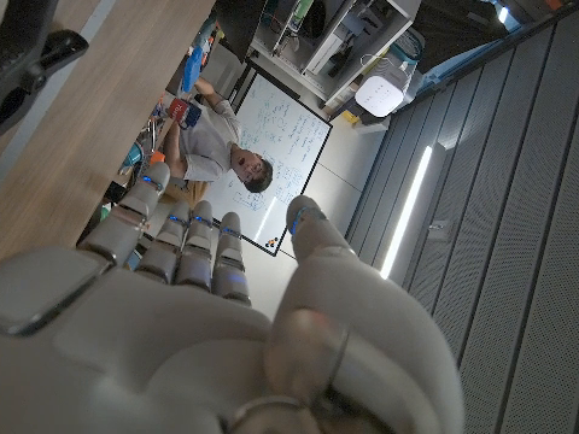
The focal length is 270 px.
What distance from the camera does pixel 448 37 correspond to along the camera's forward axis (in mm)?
2180

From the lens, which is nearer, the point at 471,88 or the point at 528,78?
the point at 528,78

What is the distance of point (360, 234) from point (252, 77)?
61.15 inches

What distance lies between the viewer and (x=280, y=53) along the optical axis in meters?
2.324

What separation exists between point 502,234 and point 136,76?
71.19 inches

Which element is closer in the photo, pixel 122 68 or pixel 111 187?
pixel 122 68

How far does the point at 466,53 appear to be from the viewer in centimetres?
230.8

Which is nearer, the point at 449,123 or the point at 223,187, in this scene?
the point at 223,187

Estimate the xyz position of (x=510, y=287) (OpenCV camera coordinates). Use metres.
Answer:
(1.013, 0.308, 1.432)

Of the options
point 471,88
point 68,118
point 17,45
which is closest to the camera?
point 17,45

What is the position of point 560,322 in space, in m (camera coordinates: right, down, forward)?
(1.042, 0.386, 1.232)

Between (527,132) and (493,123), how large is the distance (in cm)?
22.9

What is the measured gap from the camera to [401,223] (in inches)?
78.75

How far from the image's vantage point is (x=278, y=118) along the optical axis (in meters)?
2.223

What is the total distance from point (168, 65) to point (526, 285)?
65.18 inches

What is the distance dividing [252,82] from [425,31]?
51.39 inches

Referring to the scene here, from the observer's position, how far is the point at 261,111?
2.166 meters

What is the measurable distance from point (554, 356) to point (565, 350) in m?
0.040

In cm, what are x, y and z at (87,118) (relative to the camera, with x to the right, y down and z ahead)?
(-22.6, -10.2, 26.9)

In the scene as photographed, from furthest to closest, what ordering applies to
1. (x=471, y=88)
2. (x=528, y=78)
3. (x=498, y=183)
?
(x=471, y=88) → (x=528, y=78) → (x=498, y=183)

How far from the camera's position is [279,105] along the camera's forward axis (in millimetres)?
2233

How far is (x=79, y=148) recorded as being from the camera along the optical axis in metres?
0.281

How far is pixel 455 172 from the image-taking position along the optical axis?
2017 mm
